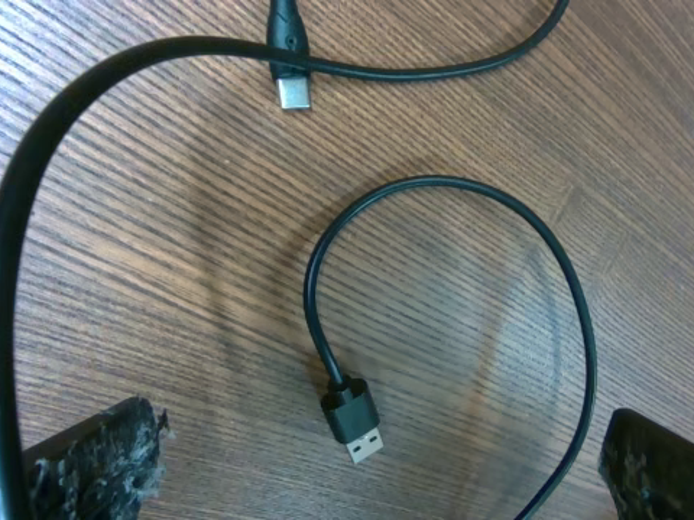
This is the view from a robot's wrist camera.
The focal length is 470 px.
* **nearest pick (the surface at (538, 155), the surface at (230, 233)):** The surface at (230, 233).
* **the surface at (130, 31) depth value:** 11.4cm.
* **the surface at (284, 376) camera range:** 14.3cm.
* **farther target (the surface at (258, 84), the surface at (518, 100)):** The surface at (518, 100).
* **the surface at (407, 28) depth estimate:** 13.5cm.
